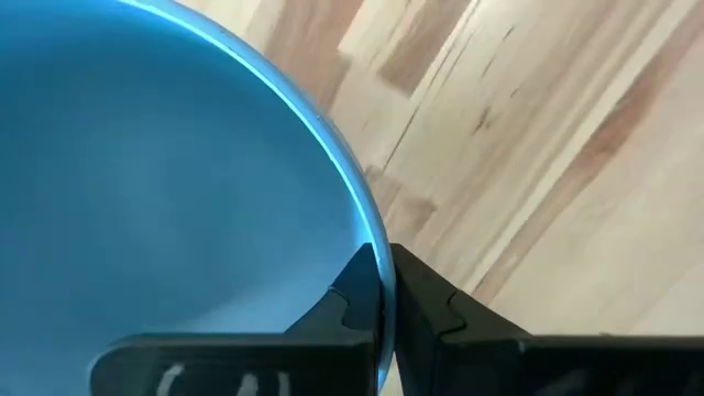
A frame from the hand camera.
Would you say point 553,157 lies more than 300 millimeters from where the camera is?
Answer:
Nope
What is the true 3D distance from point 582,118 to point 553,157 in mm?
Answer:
Around 23 millimeters
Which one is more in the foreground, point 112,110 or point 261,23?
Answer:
Point 112,110
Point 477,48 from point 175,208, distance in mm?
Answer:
Around 153 millimeters
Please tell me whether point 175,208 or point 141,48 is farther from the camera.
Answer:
Point 175,208
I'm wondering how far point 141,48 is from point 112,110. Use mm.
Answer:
Around 26 millimeters
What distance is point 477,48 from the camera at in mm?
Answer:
Around 171 millimeters
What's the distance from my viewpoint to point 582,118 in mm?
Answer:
Around 176 millimeters
